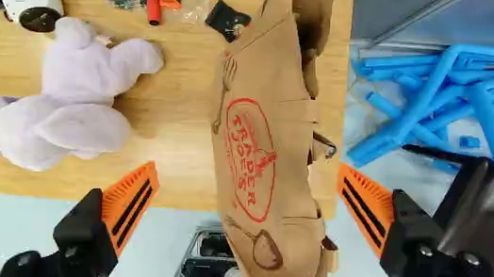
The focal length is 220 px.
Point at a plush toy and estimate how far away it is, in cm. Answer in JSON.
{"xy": [70, 118], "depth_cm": 35.5}
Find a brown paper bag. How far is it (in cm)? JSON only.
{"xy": [263, 115], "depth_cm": 27.9}
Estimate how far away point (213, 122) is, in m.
0.482
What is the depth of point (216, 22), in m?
0.502
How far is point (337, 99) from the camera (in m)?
0.515
